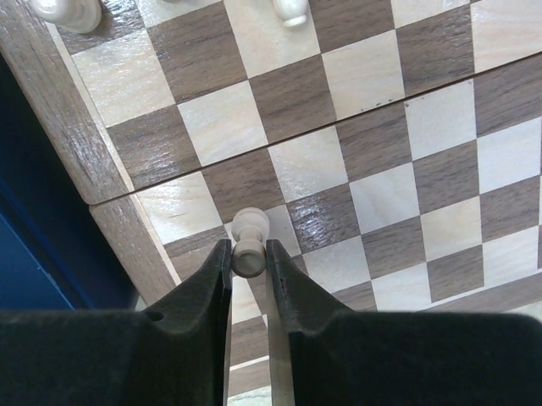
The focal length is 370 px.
Tell me the distance between the camera and the surface at (465, 19).
a: 0.075 m b: 0.150 m c: 0.602 m d: 0.300 m
=> b
Tell me the distance between the camera and the surface at (373, 106).
a: 0.349 m b: 0.159 m c: 0.072 m d: 0.765 m
=> b
Tell me the distance between the camera and the surface at (253, 371).
a: 0.088 m b: 0.138 m c: 0.215 m
=> c
Tell me the distance between the camera and the surface at (145, 189).
a: 0.160 m b: 0.270 m c: 0.455 m
=> a
Tell me the distance between the camera and the surface at (85, 159).
a: 0.070 m b: 0.033 m c: 0.151 m d: 0.015 m
=> c
Tell me the distance between the camera and the surface at (438, 151).
a: 0.172 m b: 0.320 m
=> a
